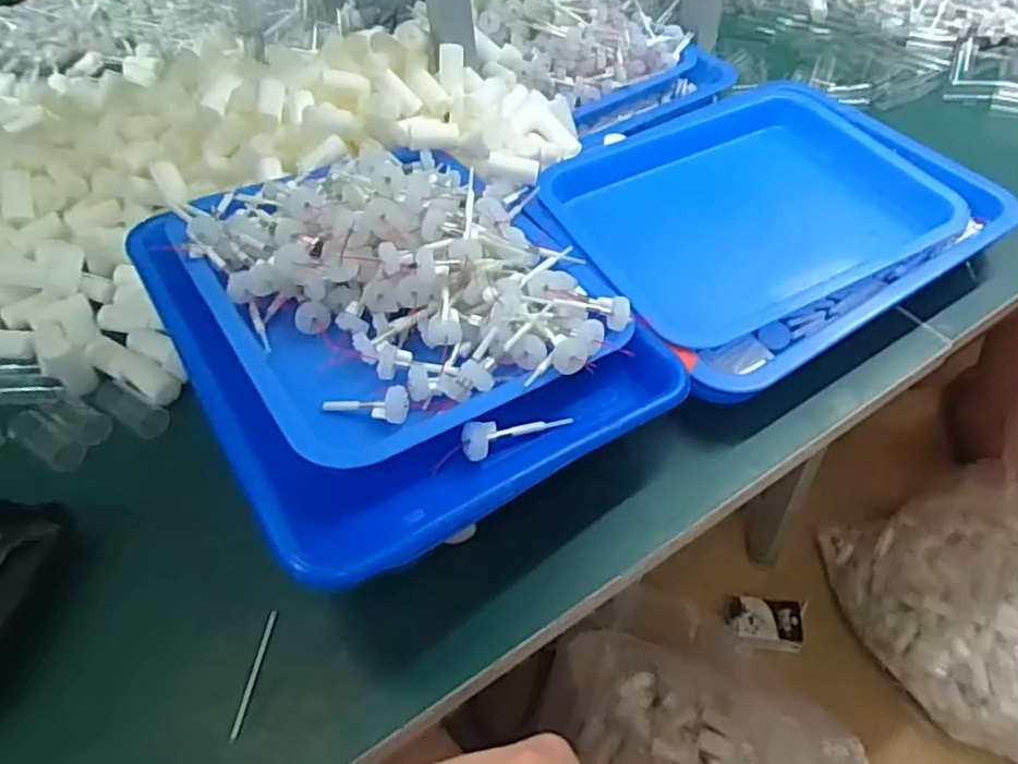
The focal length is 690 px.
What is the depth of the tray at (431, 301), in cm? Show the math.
Edge pixels: (226, 301), (630, 304)
Actual size ≈ 26.5 cm
Size in the image = √((630 − 226)² + (304 − 301)²) = 404 px
Distance from the camera = focal length × actual size ÷ size in the image = 690 × 26.5 ÷ 404 = 45.3 cm
